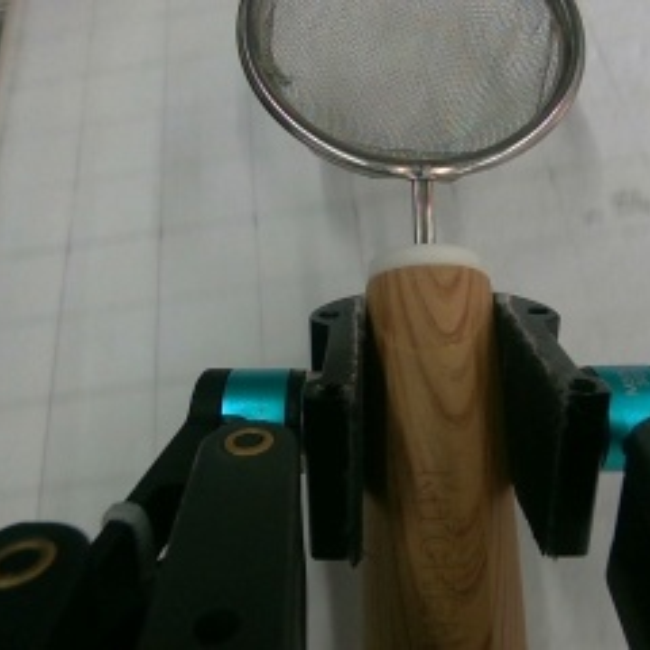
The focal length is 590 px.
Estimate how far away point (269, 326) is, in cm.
13.1
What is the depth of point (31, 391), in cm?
13.0
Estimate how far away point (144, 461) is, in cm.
12.1
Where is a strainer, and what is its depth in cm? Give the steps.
Location: (418, 88)
Edge pixels: (280, 121), (556, 121)
Apparent size = 556 - 280 = 276 px
Actual size ~ 4.8 cm
Depth = focal length * actual size / apparent size = 590 * 4.8 / 276 = 10.3 cm
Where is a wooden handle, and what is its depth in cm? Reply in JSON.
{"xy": [442, 559], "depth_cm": 7.3}
